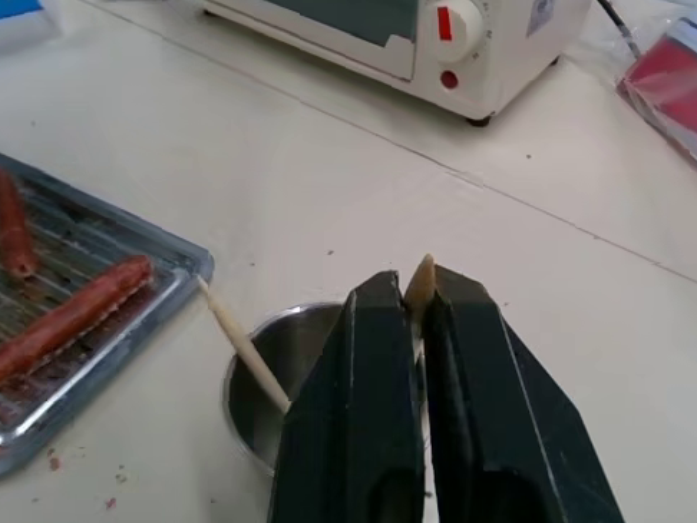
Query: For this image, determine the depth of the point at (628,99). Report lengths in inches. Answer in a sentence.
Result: Looking through the camera, the point at (628,99) is about 17.4 in away.
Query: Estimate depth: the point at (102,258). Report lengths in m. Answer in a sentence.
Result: From where the picture was taken, the point at (102,258) is about 0.306 m away.
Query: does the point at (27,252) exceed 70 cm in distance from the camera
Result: No
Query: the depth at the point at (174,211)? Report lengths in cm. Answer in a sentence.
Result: The range from the camera to the point at (174,211) is 34.7 cm.
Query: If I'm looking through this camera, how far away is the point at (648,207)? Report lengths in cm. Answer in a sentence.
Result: The point at (648,207) lies at roughly 35.9 cm from the camera.
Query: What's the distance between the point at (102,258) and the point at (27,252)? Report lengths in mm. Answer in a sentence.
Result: The direct distance between the point at (102,258) and the point at (27,252) works out to 35 mm.
